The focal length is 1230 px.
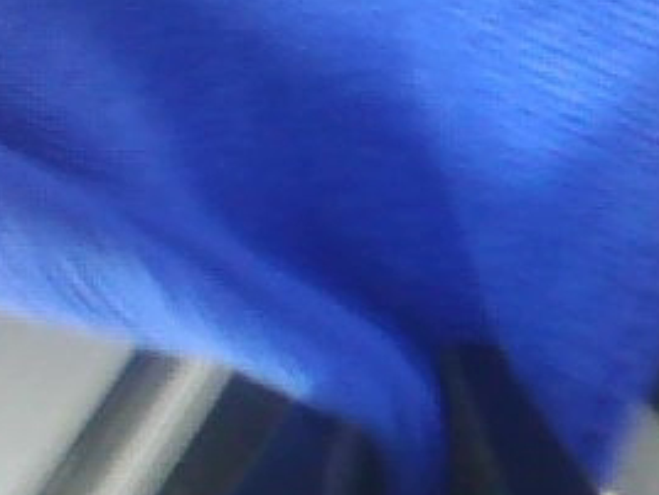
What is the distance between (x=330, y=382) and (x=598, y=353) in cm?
2.8

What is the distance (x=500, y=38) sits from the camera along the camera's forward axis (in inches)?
4.62

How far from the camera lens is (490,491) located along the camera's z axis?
0.091 meters

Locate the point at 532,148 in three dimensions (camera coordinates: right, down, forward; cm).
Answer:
(2.0, -0.9, 11.8)

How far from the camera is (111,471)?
391 millimetres

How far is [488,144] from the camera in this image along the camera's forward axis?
0.119 meters

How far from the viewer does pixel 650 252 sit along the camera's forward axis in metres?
0.117

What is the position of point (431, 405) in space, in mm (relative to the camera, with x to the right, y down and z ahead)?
(9, 13, 106)

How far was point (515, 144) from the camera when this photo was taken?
0.118m

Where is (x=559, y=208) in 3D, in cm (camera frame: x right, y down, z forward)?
(2.2, -0.4, 11.8)

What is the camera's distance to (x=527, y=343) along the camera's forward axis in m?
0.119

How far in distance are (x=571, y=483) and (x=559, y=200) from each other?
0.111 ft

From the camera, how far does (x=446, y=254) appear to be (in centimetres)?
12.1

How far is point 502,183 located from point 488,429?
2.8 cm

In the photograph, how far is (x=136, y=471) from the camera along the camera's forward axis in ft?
1.293
